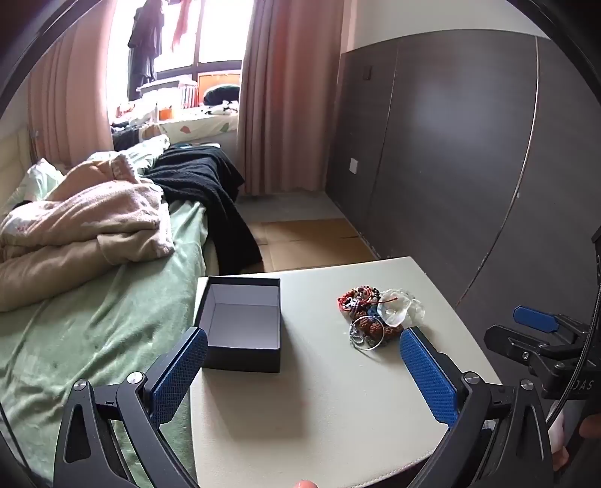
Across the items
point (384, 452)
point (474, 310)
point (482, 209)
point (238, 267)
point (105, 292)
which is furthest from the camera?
point (238, 267)

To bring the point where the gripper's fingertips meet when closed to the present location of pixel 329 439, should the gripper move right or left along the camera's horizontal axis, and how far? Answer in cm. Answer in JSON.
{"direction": "right", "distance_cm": 3.1}

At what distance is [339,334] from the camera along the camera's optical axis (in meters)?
0.322

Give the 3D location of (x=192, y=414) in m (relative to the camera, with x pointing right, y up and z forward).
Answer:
(-0.127, -0.178, 0.203)

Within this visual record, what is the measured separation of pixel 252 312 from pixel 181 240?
0.271 m

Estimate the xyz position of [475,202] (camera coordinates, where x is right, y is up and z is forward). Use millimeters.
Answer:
(562, 190, 579)

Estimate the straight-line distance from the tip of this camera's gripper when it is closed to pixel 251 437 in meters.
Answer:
0.179

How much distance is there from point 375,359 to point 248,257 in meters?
0.828

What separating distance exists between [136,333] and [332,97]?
1.688 m

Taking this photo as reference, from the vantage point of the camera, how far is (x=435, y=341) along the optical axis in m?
0.308

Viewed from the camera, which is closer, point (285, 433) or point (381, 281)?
point (285, 433)

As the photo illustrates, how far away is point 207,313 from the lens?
0.294 metres

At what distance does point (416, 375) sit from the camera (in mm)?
86

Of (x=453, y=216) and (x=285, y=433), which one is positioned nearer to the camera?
(x=285, y=433)

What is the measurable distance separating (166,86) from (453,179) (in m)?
1.882

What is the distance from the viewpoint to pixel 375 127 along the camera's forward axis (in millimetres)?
1050

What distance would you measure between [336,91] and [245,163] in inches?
32.59

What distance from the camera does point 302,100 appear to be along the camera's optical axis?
4.217ft

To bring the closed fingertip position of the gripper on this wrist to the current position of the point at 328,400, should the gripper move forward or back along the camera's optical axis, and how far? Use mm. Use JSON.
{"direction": "forward", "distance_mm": 110}

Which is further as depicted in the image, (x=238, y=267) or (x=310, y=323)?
(x=238, y=267)

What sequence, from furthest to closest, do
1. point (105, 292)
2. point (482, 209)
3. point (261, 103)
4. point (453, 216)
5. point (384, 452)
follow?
1. point (261, 103)
2. point (453, 216)
3. point (482, 209)
4. point (105, 292)
5. point (384, 452)

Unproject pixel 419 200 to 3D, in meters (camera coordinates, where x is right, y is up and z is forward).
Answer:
(0.482, 0.250, 0.850)

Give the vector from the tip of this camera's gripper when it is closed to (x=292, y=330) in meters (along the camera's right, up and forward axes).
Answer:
(-0.014, -0.064, 0.191)

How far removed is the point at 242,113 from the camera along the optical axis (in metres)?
1.222

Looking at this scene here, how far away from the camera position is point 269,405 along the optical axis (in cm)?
22.9

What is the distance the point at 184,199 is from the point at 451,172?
89.5cm

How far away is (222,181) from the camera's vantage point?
41.12 inches
